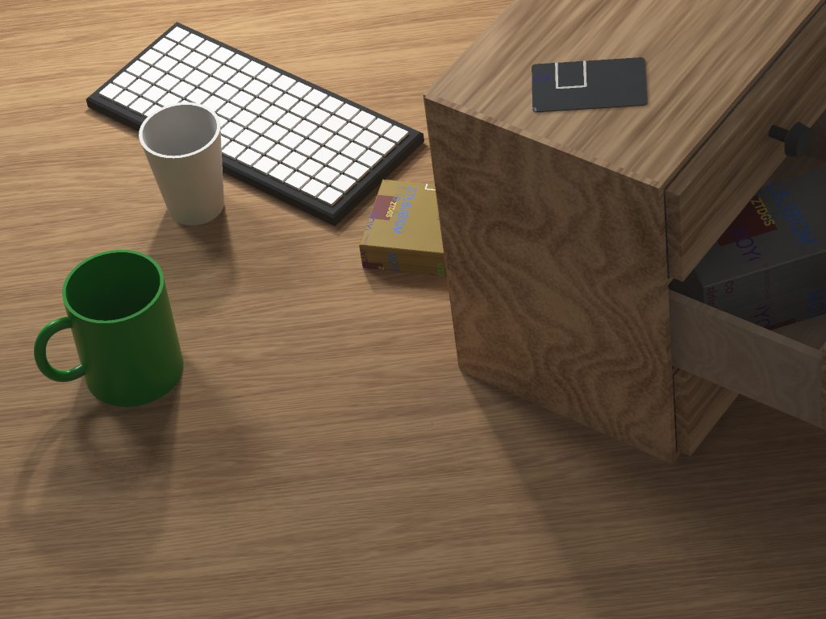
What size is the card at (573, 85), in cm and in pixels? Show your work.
True span ~ 8.5 cm
Opposite edges: (533, 88), (645, 81)
Span in pixels = sqrt((645 - 533)**2 + (88 - 81)**2) = 112 px
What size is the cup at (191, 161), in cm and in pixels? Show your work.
True span ~ 10.8 cm
Opposite edges: (169, 105), (214, 217)
Span in pixels = sqrt((214 - 169)**2 + (217 - 105)**2) = 121 px
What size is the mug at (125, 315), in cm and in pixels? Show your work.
True span ~ 12.7 cm
Opposite edges: (92, 394), (151, 258)
Span in pixels = sqrt((151 - 92)**2 + (394 - 258)**2) = 148 px
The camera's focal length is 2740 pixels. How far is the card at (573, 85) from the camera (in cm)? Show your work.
Depth = focal length * true span / span in pixels = 2740 * 8.5 / 112 = 207.9 cm
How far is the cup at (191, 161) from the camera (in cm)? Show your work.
Depth = focal length * true span / span in pixels = 2740 * 10.8 / 121 = 244.6 cm
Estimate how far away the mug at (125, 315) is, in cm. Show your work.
Depth = focal length * true span / span in pixels = 2740 * 12.7 / 148 = 235.1 cm
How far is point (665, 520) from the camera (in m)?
2.163
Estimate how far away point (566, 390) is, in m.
2.223
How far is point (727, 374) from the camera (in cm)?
209.9
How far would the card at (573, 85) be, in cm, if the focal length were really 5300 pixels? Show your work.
Depth = focal length * true span / span in pixels = 5300 * 8.5 / 112 = 402.2 cm
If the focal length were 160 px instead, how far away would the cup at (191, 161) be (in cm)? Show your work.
Depth = focal length * true span / span in pixels = 160 * 10.8 / 121 = 14.3 cm
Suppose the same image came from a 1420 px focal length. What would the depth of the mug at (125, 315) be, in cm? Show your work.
Depth = focal length * true span / span in pixels = 1420 * 12.7 / 148 = 121.9 cm
